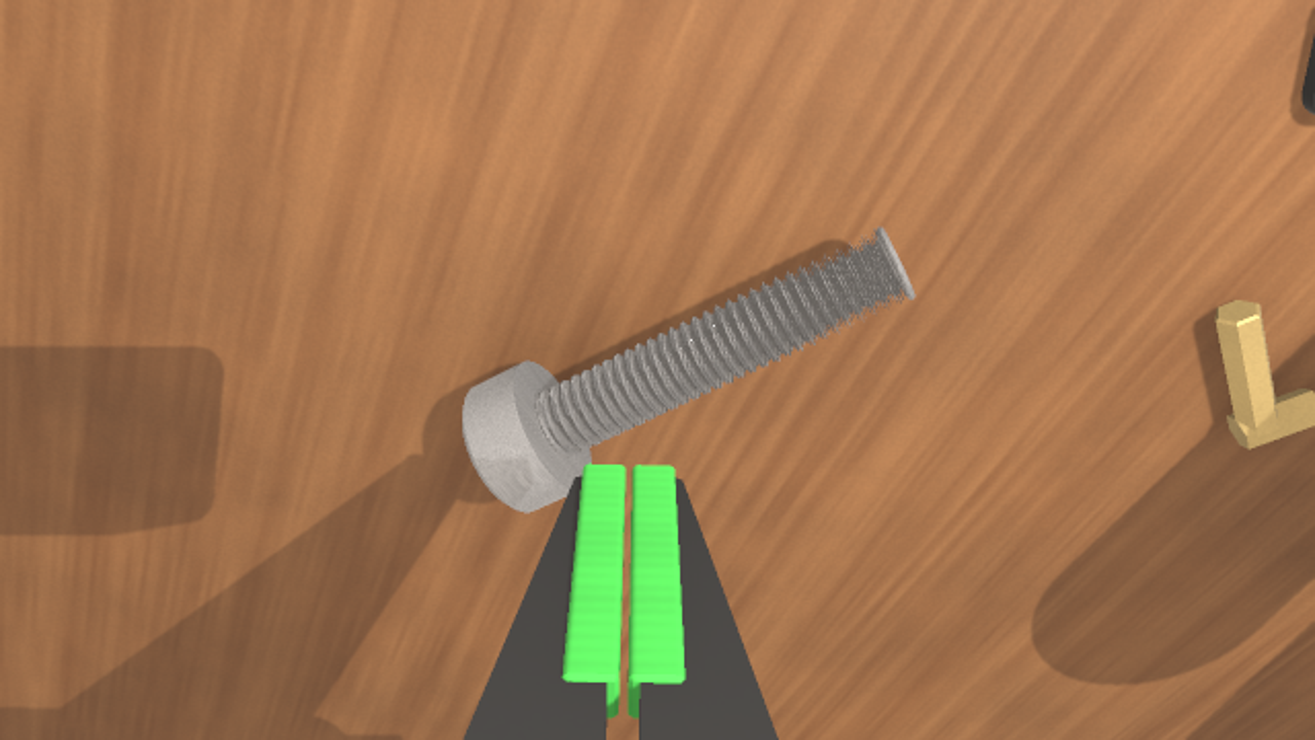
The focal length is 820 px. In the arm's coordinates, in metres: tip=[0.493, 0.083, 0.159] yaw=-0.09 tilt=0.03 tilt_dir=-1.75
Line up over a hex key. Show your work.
Hex key: pixel (1254, 381)
Where the gripper would land: (634, 265)
Error right in the picture ≈ 0.138 m
Error up in the picture ≈ -0.021 m
Picture right, in the arm's axes = (cos(yaw), sin(yaw)) = (cos(-0.09), sin(-0.09)) = (0.996, -0.090)
Picture up, in the arm's axes = (-sin(yaw), cos(yaw)) = (0.090, 0.996)
Move = error right × picture right + error up × picture up = 0.138 × (0.996, -0.090) + (-0.021) × (0.090, 0.996) = (0.136, -0.033) m
Target = tip + move = (0.493, 0.083) + (0.136, -0.033) = (0.629, 0.050) m
Length of the move = √(0.136² + (-0.033)²) = 0.140 m
Lined up to begin with (within 0.02 m)? 0.140 ≥ 0.02, so no
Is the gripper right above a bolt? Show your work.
Bolt: pixel (621, 393)
Where the gripper would land: (634, 265)
Error right in the picture ≈ -0.001 m
Error up in the picture ≈ -0.019 m
Picture right, in the arm's axes = (cos(yaw), sin(yaw)) = (cos(-0.09), sin(-0.09)) = (0.996, -0.090)
Picture up, in the arm's axes = (-sin(yaw), cos(yaw)) = (0.090, 0.996)
Move = error right × picture right + error up × picture up = -0.001 × (0.996, -0.090) + (-0.019) × (0.090, 0.996) = (-0.003, -0.019) m
Target = tip + move = (0.493, 0.083) + (-0.003, -0.019) = (0.490, 0.064) m
Length of the move = √((-0.003)² + (-0.019)²) = 0.019 m
Lined up (within 0.02 m)? 0.019 < 0.02, so yes
